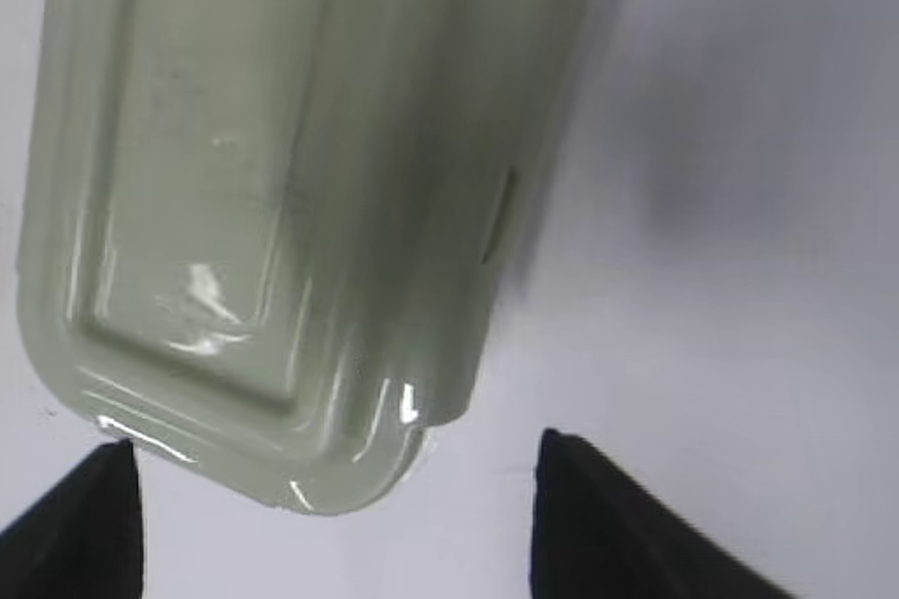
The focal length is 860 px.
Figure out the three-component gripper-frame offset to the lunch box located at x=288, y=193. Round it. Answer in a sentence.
That's 1 centimetre to the left, 3 centimetres up and 6 centimetres forward.
